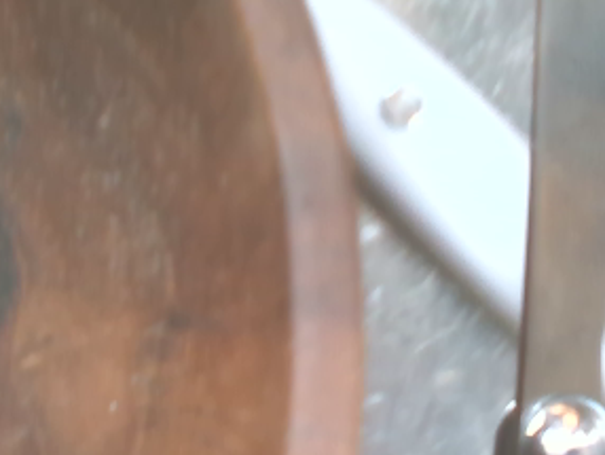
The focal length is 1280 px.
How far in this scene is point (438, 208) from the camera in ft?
0.489

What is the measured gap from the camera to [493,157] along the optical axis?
0.485 ft

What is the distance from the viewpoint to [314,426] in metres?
0.108

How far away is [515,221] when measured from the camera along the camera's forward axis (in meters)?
0.148

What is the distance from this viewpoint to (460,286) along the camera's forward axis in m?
0.157

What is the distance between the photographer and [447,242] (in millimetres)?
151

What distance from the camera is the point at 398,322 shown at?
0.518 ft

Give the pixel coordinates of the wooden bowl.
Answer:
[106,58]
